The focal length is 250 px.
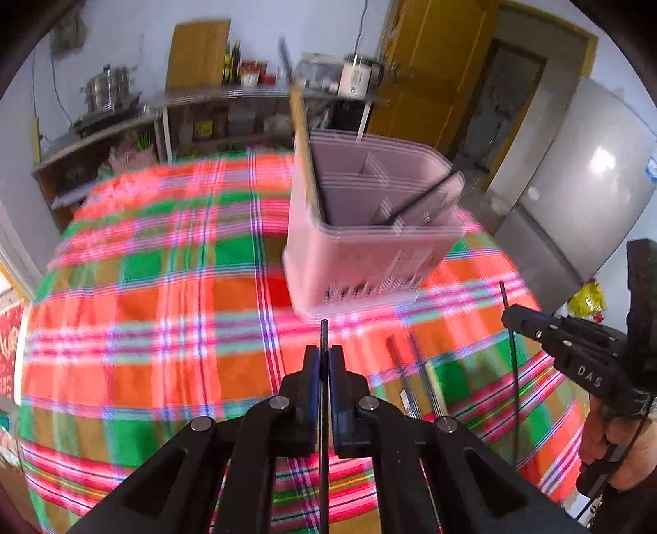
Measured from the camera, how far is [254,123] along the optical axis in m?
1.21

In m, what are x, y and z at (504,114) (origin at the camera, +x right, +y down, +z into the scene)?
(2.675, -2.590, 2.384)

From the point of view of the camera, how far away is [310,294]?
222mm

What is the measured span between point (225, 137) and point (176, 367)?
1449mm

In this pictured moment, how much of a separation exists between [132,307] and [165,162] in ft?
3.47

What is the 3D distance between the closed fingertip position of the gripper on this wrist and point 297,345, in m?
0.10

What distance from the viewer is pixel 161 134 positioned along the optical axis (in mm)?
772

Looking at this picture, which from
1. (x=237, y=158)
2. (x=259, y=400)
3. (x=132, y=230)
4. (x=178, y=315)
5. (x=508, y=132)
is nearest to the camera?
(x=259, y=400)

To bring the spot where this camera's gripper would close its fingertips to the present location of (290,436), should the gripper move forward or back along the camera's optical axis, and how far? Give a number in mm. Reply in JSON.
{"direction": "back", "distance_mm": 61}

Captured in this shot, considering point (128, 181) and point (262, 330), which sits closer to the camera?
point (262, 330)

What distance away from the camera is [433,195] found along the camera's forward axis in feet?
0.70

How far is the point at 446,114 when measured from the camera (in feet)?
4.48

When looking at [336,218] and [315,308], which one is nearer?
[336,218]

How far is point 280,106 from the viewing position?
123.7cm

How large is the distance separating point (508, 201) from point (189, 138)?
3.06m

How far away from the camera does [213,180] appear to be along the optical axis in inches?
14.46

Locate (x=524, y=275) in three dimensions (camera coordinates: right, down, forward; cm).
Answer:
(90.4, -5.3, 88.6)

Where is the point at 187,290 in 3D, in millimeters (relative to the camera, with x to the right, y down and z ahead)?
(-139, 3, 227)

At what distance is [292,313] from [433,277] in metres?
0.19

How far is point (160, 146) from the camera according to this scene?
2.668ft

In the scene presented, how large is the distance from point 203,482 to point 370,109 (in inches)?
63.10

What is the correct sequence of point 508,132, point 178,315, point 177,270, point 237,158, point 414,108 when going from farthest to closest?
point 508,132 → point 414,108 → point 237,158 → point 177,270 → point 178,315

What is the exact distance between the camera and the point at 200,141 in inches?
44.19

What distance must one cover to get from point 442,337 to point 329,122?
5.245ft

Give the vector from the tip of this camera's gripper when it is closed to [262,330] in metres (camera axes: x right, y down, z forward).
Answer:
(-0.058, 0.005, 0.093)

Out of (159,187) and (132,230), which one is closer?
(132,230)

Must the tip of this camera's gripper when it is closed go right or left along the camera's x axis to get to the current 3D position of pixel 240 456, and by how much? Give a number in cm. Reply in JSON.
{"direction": "left", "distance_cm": 2.3}
